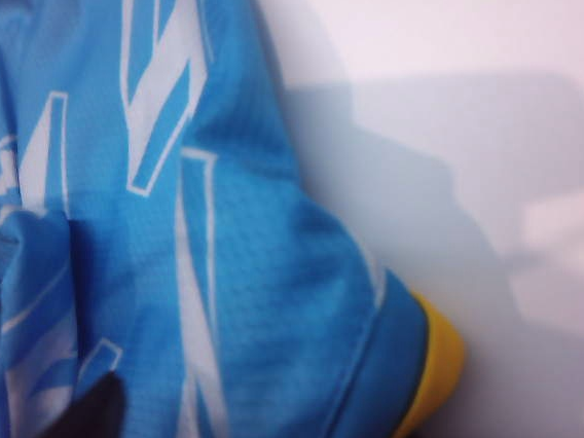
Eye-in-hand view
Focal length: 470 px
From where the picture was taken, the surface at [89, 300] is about 15.8 centimetres away.
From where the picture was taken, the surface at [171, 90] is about 13.8 centimetres away.
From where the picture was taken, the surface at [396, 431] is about 8.0 centimetres away.
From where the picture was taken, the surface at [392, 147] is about 10.4 centimetres away.
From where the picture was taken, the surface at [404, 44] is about 10.3 centimetres away.
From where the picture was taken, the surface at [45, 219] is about 16.6 centimetres away.
